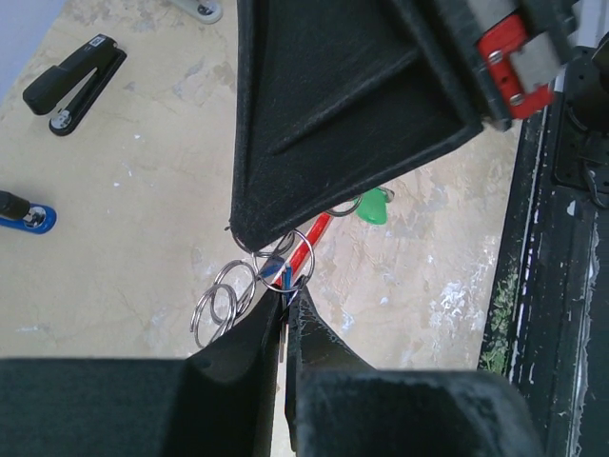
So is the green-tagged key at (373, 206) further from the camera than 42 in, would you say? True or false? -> False.
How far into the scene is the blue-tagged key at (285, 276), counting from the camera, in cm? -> It's about 13.8 cm away.
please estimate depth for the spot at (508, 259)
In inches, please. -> Close to 16.2 in.
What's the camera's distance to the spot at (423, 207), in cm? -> Close to 43.6 cm.
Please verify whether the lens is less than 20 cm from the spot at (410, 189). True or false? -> False.
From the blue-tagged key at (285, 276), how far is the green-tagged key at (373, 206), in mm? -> approx 316 mm
